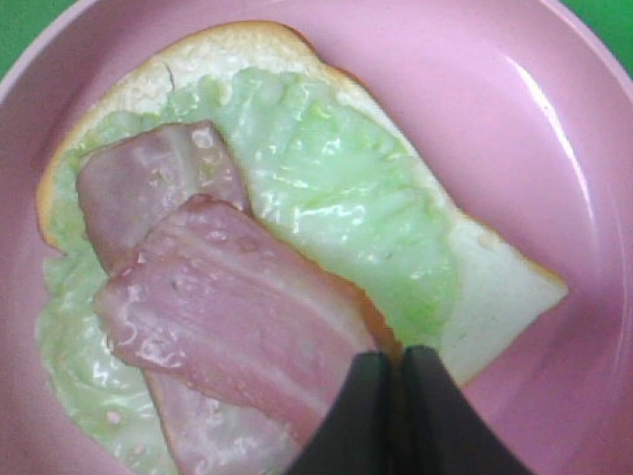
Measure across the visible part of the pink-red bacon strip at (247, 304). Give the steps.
Actual size ≈ 4.1 cm
Edges: (192, 387), (287, 245)
Size in the image = sqrt((287 - 192)^2 + (387 - 245)^2) = 171 px
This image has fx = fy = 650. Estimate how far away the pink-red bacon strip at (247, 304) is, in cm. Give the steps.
Depth = focal length * actual size / size in the image = 650 * 4.1 / 171 = 15.6 cm
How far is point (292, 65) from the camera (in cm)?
19.4
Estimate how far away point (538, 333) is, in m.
0.201
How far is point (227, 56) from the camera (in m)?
0.192
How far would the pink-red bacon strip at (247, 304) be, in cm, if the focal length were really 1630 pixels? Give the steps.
Depth = focal length * actual size / size in the image = 1630 * 4.1 / 171 = 39.1 cm
